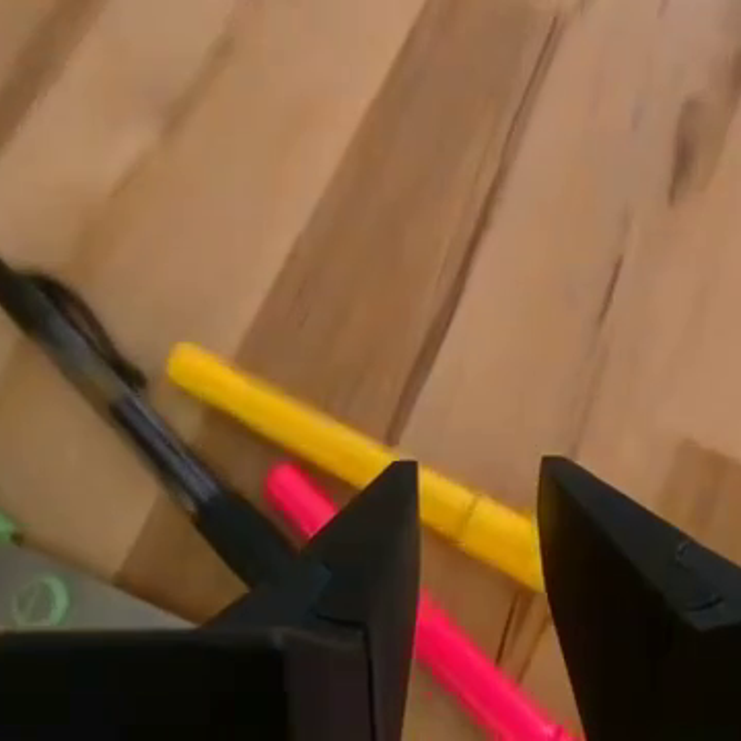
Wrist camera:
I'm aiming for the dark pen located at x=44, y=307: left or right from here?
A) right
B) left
B)
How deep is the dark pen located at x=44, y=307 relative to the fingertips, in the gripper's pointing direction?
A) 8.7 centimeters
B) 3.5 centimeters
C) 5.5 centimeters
C)
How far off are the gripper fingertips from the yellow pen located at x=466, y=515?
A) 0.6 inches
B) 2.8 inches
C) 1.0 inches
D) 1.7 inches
C)
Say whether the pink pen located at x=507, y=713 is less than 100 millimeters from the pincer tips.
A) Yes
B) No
A)
